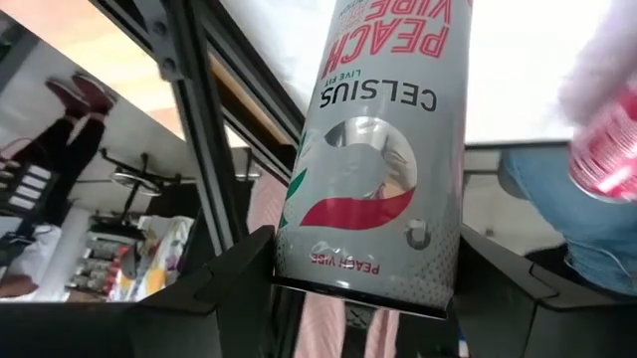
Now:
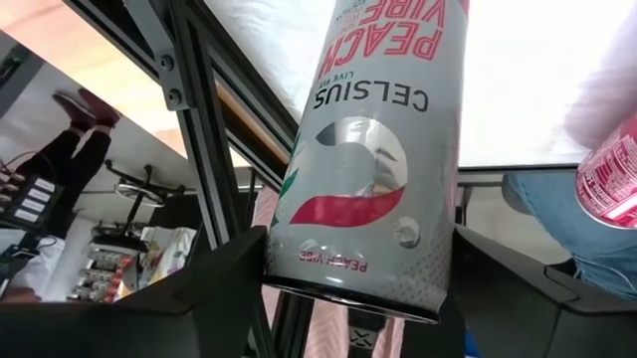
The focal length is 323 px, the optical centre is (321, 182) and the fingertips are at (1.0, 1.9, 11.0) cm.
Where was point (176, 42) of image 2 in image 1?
[169, 9]
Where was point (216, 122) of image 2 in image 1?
[211, 99]
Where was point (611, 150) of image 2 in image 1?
[603, 122]
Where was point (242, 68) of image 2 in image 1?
[236, 40]
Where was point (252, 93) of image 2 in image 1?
[247, 68]
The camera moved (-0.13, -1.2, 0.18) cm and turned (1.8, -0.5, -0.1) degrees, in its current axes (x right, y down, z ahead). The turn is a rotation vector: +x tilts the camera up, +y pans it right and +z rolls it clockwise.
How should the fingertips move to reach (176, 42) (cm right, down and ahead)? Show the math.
Same point in image 1: (169, 9)
Lens distortion: small
Corrected for the turn = (169, 9) rotated by (-1.8, 0.5, 0.1) degrees = (175, 22)
Shift in y = 22 − 42 = -20 px
Pixels from centre = 22 − 182 = -160 px
Depth = (focal length × move down − pixels from centre × move ahead) ÷ shift = (323 × (-1.2) − (-160) × 0.18) ÷ (-20) = (-387.6 − (-28.8)) ÷ (-20) = -358.8 ÷ (-20) = 17.9 cm
Right of the camera ≈ -8.1 cm
Down from the camera ≈ -7.9 cm
Offset = (right, down, depth) − fingertips = (-8.1, -7.9, 17.9) − (1.0, 1.9, 11.0) = (-9.1, -9.8, 6.9) cm
Between the fingers? no
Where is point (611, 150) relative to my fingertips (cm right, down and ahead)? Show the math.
Same point in image 1: (603, 122)
Lens distortion: small
Corrected for the turn = (603, 122) rotated by (-1.8, 0.5, 0.1) degrees = (607, 133)
Shift in y = 133 − 150 = -17 px
Pixels from centre = 133 − 182 = -49 px
Depth = (focal length × move down − pixels from centre × move ahead) ÷ shift = (323 × (-1.2) − (-49) × 0.18) ÷ (-17) = (-387.6 − (-8.82)) ÷ (-17) = -378.78 ÷ (-17) = 22.3 cm
Right of the camera ≈ 20.3 cm
Down from the camera ≈ -2.2 cm
Offset = (right, down, depth) − fingertips = (20.3, -2.2, 22.3) − (1.0, 1.9, 11.0) = (19.3, -4.1, 11.3) cm
Between the fingers? no
